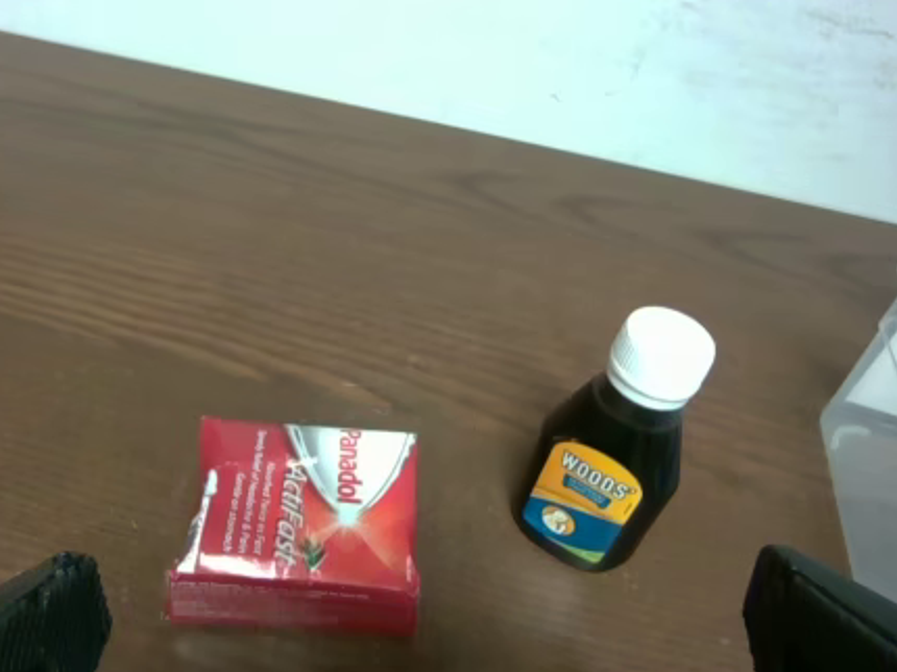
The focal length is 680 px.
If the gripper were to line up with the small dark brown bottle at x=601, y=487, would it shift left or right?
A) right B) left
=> A) right
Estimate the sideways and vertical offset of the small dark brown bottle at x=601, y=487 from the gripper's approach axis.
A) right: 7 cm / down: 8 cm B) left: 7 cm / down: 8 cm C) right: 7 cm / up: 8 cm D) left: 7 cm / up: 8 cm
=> A) right: 7 cm / down: 8 cm
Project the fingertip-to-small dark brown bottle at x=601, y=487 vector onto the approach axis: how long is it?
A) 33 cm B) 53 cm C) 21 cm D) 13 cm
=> D) 13 cm
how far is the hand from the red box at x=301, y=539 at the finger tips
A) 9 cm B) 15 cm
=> B) 15 cm
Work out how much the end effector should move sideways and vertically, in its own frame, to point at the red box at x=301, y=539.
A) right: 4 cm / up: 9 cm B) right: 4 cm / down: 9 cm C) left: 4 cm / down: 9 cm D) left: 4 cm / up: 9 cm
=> C) left: 4 cm / down: 9 cm
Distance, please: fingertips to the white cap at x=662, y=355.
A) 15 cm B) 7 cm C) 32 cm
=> A) 15 cm
